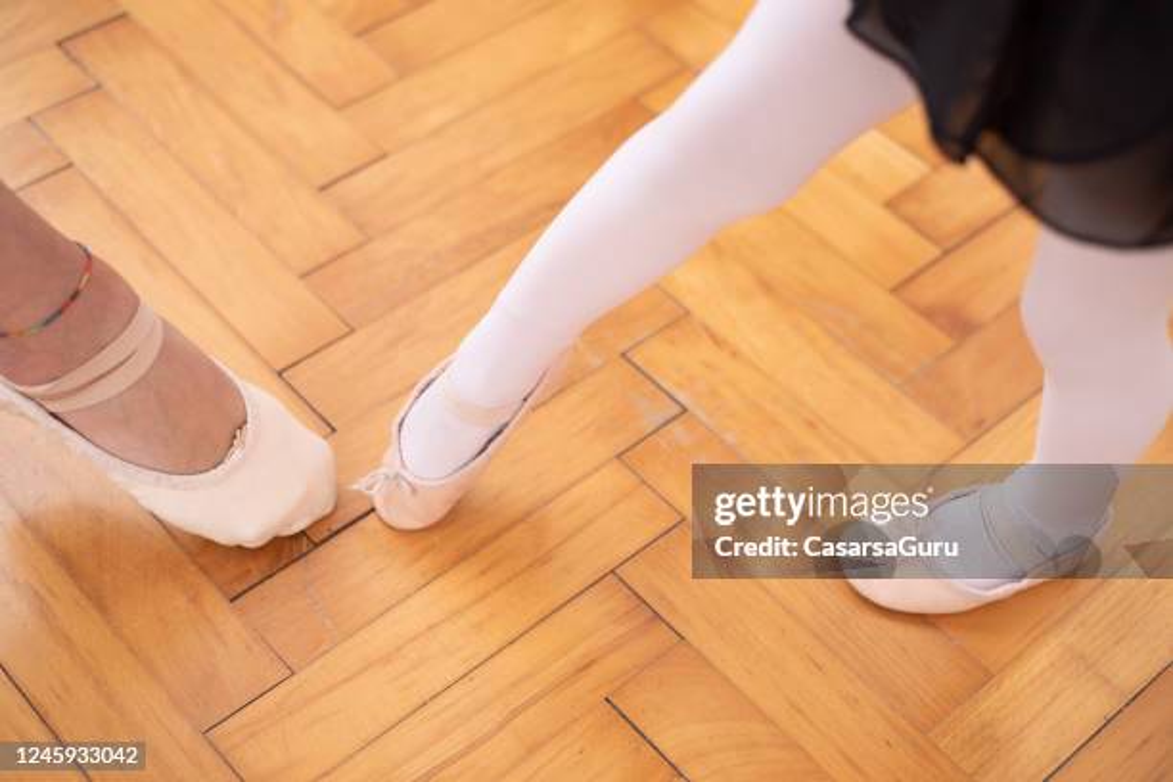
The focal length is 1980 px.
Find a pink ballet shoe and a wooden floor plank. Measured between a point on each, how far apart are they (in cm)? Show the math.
Pink ballet shoe: at (957, 589), depth: about 119.8 cm
Wooden floor plank: at (483, 516), depth: about 124.5 cm
Gap in the image plane: about 29.2 cm
Depth gap = 124.5 - 119.8 = 4.7 cm
Total distance = sqrt(gap in the image plane^2 + depth gap^2) = sqrt(29.2^2 + 4.7^2) = 29.6 cm
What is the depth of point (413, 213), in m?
1.379
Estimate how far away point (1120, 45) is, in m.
0.836
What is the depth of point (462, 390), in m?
1.147
